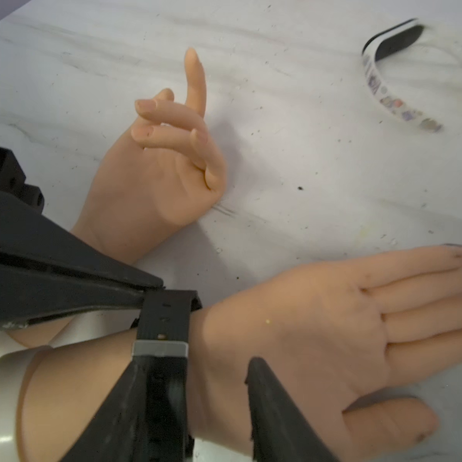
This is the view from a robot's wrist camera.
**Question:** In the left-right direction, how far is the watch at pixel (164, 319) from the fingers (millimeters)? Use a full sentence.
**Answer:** The lateral shift required before the jaws line up with the watch at pixel (164, 319) is 13 millimeters to the left.

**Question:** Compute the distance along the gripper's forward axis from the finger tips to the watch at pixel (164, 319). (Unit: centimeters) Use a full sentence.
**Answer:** The forward offset of the watch at pixel (164, 319) from the gripper's fingertips along the approach axis is 1.7 centimeters.

